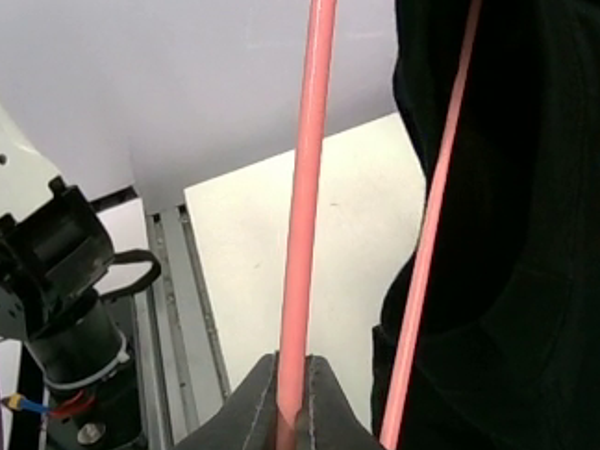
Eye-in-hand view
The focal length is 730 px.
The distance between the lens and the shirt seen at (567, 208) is 23 centimetres.
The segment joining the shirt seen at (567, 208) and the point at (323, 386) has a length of 14 centimetres.
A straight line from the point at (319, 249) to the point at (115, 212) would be 28 centimetres long.
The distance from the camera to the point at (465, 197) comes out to 23 centimetres.
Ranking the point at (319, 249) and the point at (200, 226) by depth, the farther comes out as the point at (200, 226).
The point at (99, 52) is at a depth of 77 centimetres.
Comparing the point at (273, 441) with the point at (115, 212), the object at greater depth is the point at (115, 212).
